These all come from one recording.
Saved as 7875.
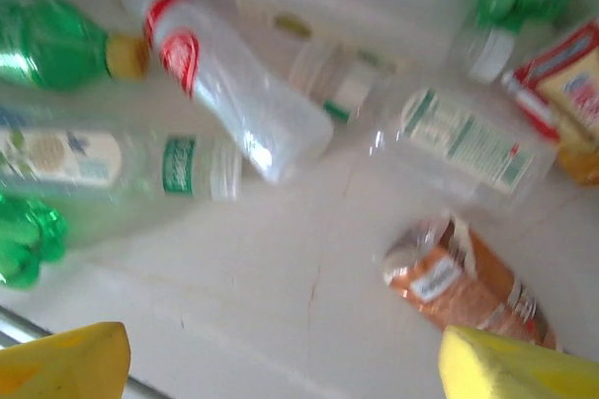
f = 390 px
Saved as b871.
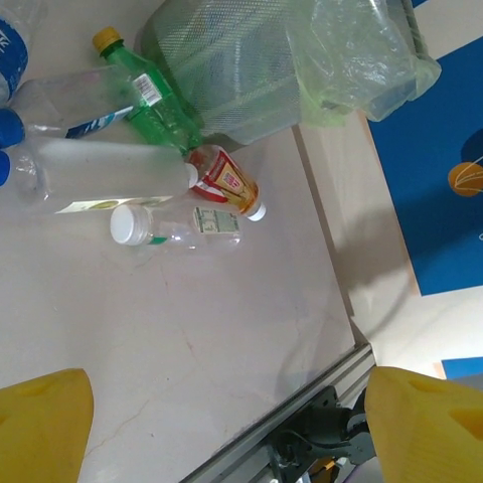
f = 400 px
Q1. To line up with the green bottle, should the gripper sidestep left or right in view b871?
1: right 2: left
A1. 2

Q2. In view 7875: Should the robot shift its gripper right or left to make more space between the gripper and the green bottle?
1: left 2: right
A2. 2

